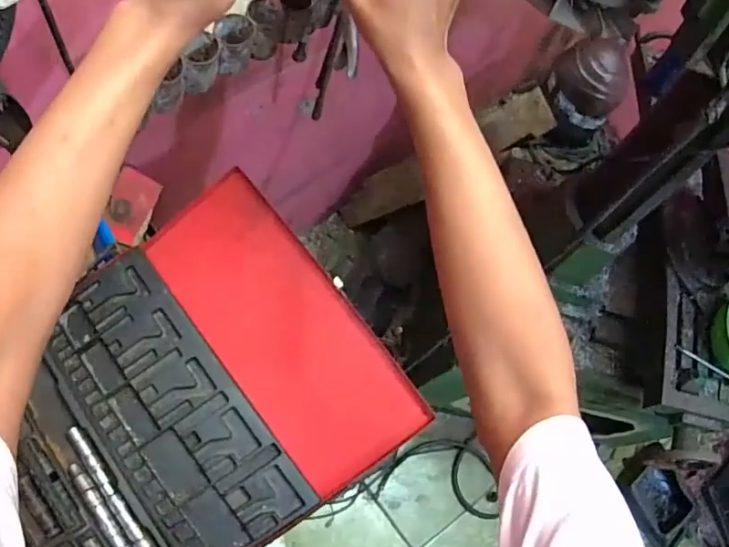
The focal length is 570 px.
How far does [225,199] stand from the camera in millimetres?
667

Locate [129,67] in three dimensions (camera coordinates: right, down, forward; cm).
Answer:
(-13.2, -12.1, 29.2)

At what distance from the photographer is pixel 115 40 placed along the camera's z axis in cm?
28.9

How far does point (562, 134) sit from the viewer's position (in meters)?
1.831

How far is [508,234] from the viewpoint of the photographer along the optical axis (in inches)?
14.34

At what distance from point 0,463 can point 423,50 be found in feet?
1.166

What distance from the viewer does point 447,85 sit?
0.373m

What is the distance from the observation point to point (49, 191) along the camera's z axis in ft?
0.875

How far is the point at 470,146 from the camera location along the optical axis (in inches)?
14.68

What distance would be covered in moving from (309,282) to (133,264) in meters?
0.212

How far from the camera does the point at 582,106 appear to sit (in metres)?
1.657

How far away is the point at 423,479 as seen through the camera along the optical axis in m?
1.369

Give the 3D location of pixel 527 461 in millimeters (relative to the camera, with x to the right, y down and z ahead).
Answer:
(103, 111, 320)

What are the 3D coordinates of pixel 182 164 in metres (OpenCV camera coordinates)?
(-0.278, -0.170, 0.829)
